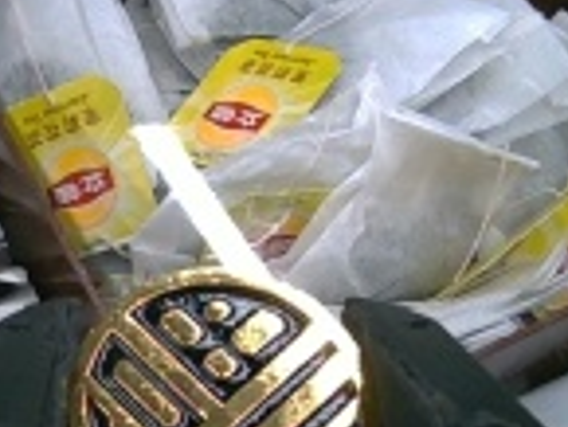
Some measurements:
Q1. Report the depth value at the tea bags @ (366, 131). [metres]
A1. approx. 0.153 meters

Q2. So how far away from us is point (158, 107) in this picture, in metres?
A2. approx. 0.171 meters

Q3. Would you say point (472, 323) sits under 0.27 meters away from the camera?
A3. yes

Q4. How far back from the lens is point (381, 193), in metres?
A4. approx. 0.156 meters

